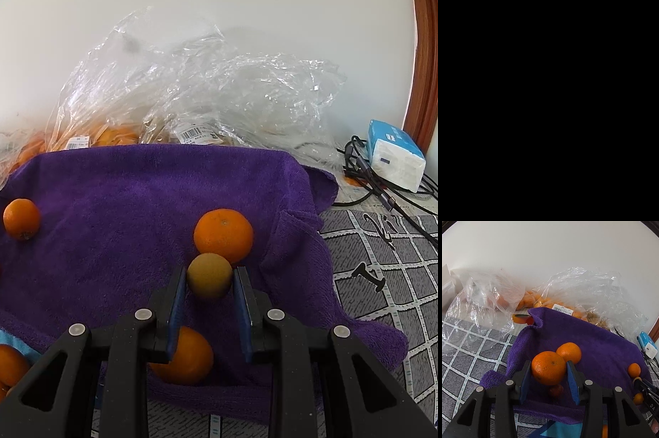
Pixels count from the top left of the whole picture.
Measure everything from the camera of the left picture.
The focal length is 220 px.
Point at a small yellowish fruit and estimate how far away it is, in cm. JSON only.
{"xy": [210, 275], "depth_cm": 11.2}
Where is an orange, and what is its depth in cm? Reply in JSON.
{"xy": [223, 234], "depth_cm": 13.9}
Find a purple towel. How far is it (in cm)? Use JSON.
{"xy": [134, 202], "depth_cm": 20.0}
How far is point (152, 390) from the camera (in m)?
0.07
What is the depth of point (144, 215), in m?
0.19
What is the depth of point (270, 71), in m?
0.22
